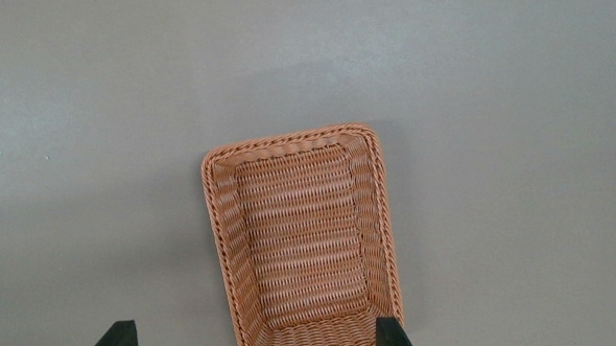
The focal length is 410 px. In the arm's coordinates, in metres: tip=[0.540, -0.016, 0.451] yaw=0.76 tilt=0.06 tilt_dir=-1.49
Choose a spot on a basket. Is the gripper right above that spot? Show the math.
Basket: pixel (297, 200)
Where the gripper would land: (285, 170)
Offset right in the image: about 0.017 m
Offset up in the image: about -0.046 m
Image right, in the arm's axes = (cos(yaw), sin(yaw)) = (cos(0.76), sin(0.76)) = (0.725, 0.689)
Image up, in the arm's axes = (-sin(yaw), cos(yaw)) = (-0.689, 0.725)
Move = offset right * image right + offset up * image up = 0.017 * (0.725, 0.689) + (-0.046) * (-0.689, 0.725) = (0.044, -0.022) m
New position = tip + move = (0.540, -0.016) + (0.044, -0.022) = (0.584, -0.038) m
Distance to move = sqrt(0.044^2 + (-0.022)^2) = 0.049 m
Lined up (within 0.02 m)? 0.049 >= 0.02, so no
